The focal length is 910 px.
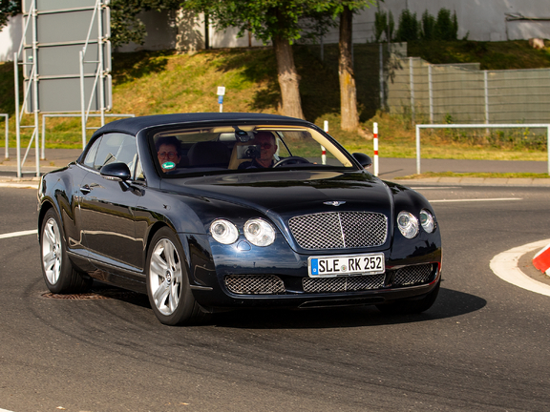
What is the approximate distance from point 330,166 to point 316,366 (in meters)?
2.54

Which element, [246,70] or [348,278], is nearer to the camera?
[348,278]

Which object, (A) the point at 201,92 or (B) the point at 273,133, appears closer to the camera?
(B) the point at 273,133

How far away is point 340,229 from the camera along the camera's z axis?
19.7 feet

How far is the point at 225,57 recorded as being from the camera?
141ft

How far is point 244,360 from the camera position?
5.34m

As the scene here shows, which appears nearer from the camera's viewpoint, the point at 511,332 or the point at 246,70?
the point at 511,332

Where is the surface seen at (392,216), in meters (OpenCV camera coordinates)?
(0.80, 0.07, 6.21)

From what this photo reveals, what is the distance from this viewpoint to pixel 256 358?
539cm

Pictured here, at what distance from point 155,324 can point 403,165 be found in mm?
17944

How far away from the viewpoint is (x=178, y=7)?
45.2m

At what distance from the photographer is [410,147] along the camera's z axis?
1205 inches

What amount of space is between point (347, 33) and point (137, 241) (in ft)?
93.2

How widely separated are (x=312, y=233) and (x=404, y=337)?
0.91 meters

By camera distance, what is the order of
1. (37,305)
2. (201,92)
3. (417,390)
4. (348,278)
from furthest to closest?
1. (201,92)
2. (37,305)
3. (348,278)
4. (417,390)

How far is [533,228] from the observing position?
12.1 m

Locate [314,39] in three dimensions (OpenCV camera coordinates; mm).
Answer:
(1579, -6642, 36423)

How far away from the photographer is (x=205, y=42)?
4541cm

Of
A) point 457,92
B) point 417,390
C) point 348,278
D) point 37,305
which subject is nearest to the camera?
point 417,390

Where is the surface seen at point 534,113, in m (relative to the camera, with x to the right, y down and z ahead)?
(8.60, -3.06, 30.39)

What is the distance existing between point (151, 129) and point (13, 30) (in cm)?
4620

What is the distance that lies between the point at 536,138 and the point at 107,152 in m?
22.6

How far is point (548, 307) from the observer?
6.98m
